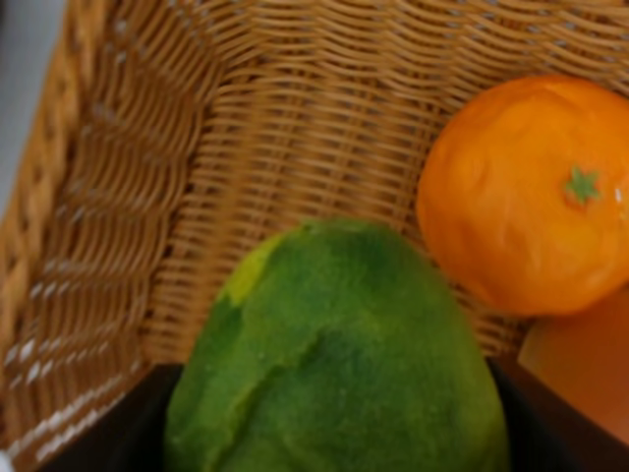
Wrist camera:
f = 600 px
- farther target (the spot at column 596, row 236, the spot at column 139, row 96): spot at column 139, row 96
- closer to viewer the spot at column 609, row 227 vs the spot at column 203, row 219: spot at column 609, row 227
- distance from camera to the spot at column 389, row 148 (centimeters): 22.1
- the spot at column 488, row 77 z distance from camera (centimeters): 20.3
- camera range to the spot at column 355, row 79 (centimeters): 21.7
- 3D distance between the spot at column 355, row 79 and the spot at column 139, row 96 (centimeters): 7.6
